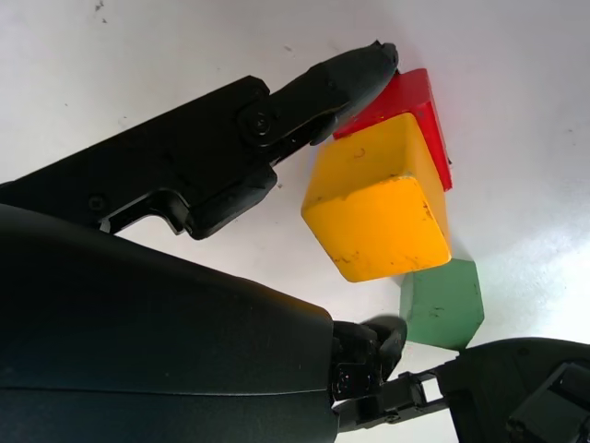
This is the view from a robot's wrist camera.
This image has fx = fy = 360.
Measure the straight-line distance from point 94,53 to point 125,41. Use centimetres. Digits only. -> 2.6
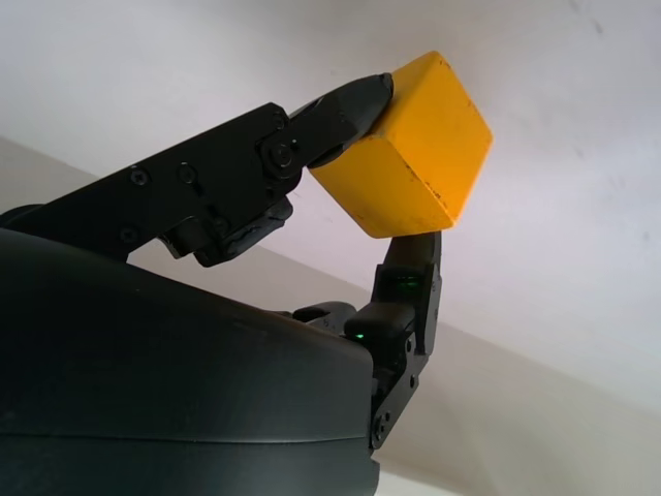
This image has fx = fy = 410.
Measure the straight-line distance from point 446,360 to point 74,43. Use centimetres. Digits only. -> 66.4
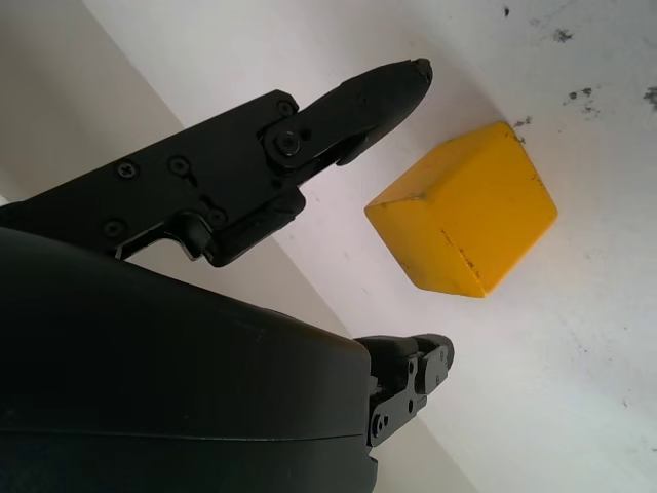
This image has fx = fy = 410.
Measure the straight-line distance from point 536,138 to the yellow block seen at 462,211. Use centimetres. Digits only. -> 3.9
